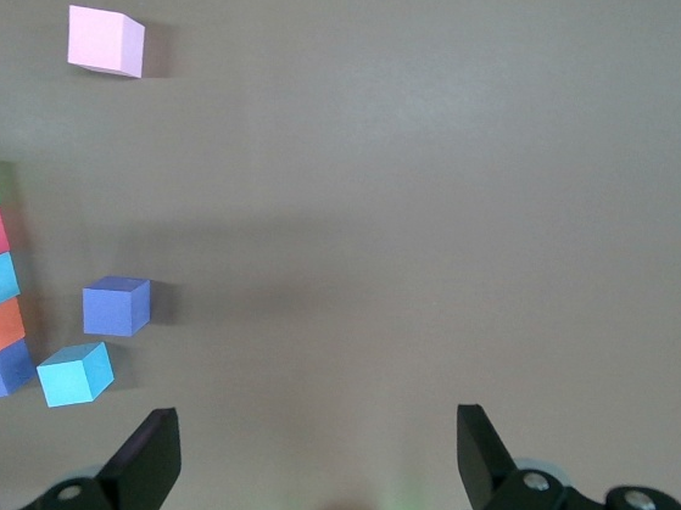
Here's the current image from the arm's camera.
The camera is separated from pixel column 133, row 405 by 0.69 m.
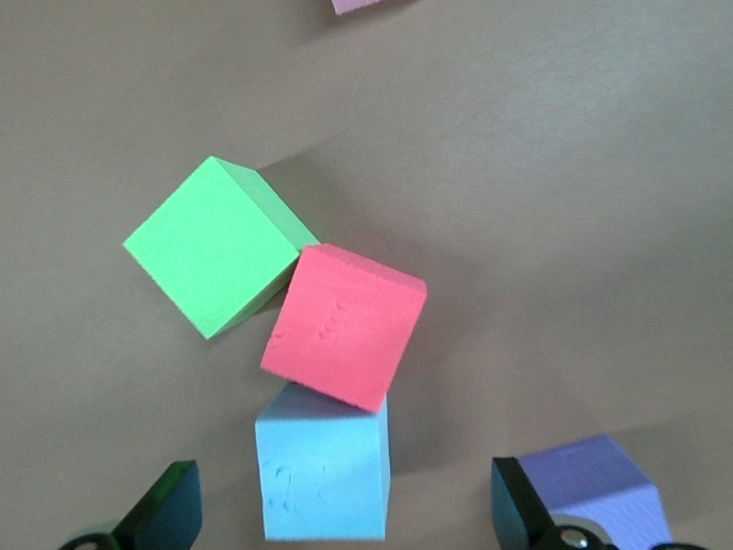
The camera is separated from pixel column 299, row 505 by 0.24 m.
